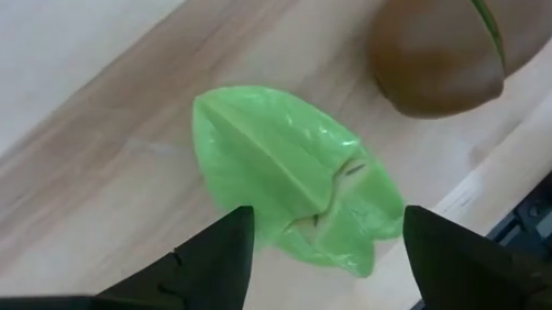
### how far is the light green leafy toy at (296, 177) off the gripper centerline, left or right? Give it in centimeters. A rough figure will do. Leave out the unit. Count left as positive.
+1

